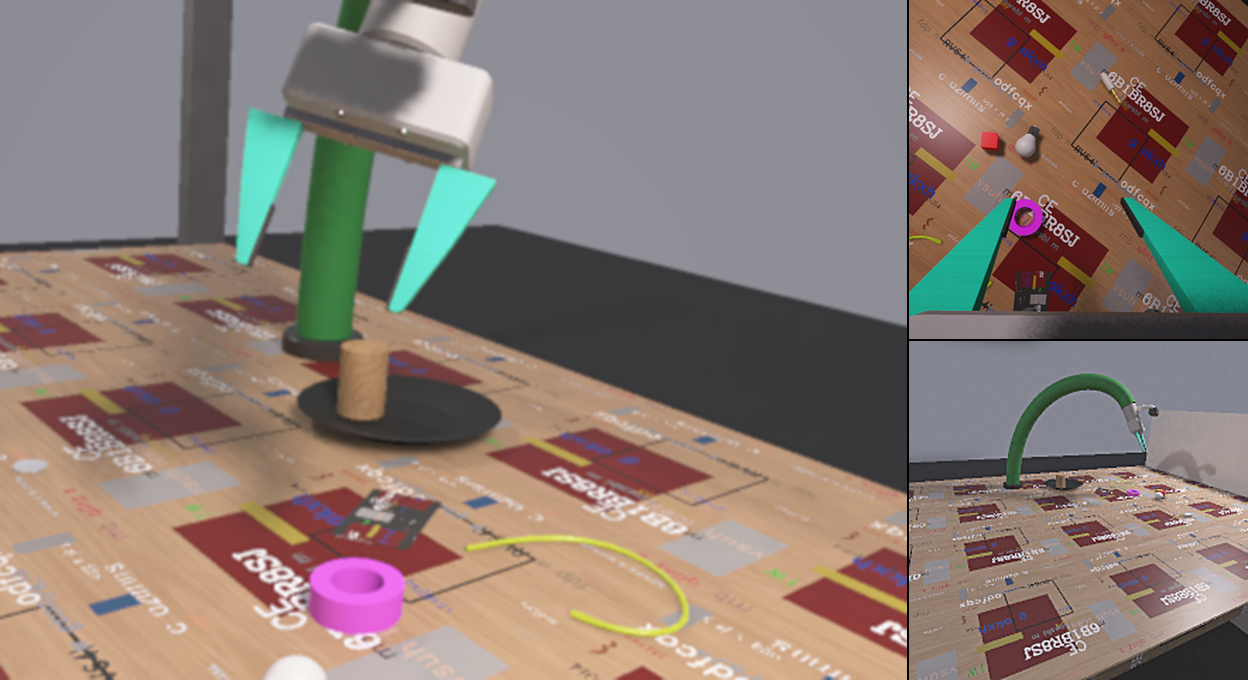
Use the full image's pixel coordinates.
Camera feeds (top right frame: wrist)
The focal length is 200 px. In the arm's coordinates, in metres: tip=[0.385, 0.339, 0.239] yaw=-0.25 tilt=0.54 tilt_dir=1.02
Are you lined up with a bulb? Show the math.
Bulb: at (1027, 143)
Spot straight below the gripper: (1039, 194)
Offset right in the picture ≈ -0.021 m
Offset up in the picture ≈ 0.080 m
Picture right, in the arm's axes = (cos(yaw), sin(yaw)) = (cos(-0.25), sin(-0.25)) = (0.969, -0.247)
Picture up, in the arm's axes = (-sin(yaw), cos(yaw)) = (0.247, 0.969)
Move = offset right × picture right + offset up × picture up = -0.021 × (0.969, -0.247) + 0.080 × (0.247, 0.969) = (-0.001, 0.083) m
New position = tip + move = (0.385, 0.339) + (-0.001, 0.083) = (0.384, 0.422) m
Length of the move = √((-0.001)² + 0.083²) = 0.083 m
Lined up (within 0.02 m)? 0.083 ≥ 0.02, so no
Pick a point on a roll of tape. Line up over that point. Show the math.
Roll of tape: at (1033, 225)
Spot straight below the gripper: (1039, 194)
Offset right in the picture ≈ -0.010 m
Offset up in the picture ≈ -0.047 m
Picture right, in the arm's axes = (cos(yaw), sin(yaw)) = (cos(-0.25), sin(-0.25)) = (0.969, -0.247)
Picture up, in the arm's axes = (-sin(yaw), cos(yaw)) = (0.247, 0.969)
Move = offset right × picture right + offset up × picture up = -0.010 × (0.969, -0.247) + (-0.047) × (0.247, 0.969) = (-0.021, -0.043) m
New position = tip + move = (0.385, 0.339) + (-0.021, -0.043) = (0.364, 0.296) m
Length of the move = √((-0.021)² + (-0.043)²) = 0.048 m
Lined up before the move (within 0.02 m)? 0.048 ≥ 0.02, so no
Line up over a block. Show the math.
Block: at (989, 141)
Spot straight below the gripper: (1039, 194)
Offset right in the picture ≈ -0.079 m
Offset up in the picture ≈ 0.082 m
Picture right, in the arm's axes = (cos(yaw), sin(yaw)) = (cos(-0.25), sin(-0.25)) = (0.969, -0.247)
Picture up, in the arm's axes = (-sin(yaw), cos(yaw)) = (0.247, 0.969)
Move = offset right × picture right + offset up × picture up = -0.079 × (0.969, -0.247) + 0.082 × (0.247, 0.969) = (-0.056, 0.099) m
New position = tip + move = (0.385, 0.339) + (-0.056, 0.099) = (0.329, 0.438) m
Length of the move = √((-0.056)² + 0.099²) = 0.114 m
Lined up before the move (within 0.02 m)? 0.114 ≥ 0.02, so no
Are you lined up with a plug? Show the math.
Plug: at (1110, 86)
Spot straight below the gripper: (1039, 194)
Offset right in the picture ≈ 0.128 m
Offset up in the picture ≈ 0.195 m
Picture right, in the arm's axes = (cos(yaw), sin(yaw)) = (cos(-0.25), sin(-0.25)) = (0.969, -0.247)
Picture up, in the arm's axes = (-sin(yaw), cos(yaw)) = (0.247, 0.969)
Move = offset right × picture right + offset up × picture up = 0.128 × (0.969, -0.247) + 0.195 × (0.247, 0.969) = (0.172, 0.157) m
New position = tip + move = (0.385, 0.339) + (0.172, 0.157) = (0.557, 0.496) m
Length of the move = √(0.172² + 0.157²) = 0.233 m
Lined up (within 0.02 m)? 0.233 ≥ 0.02, so no
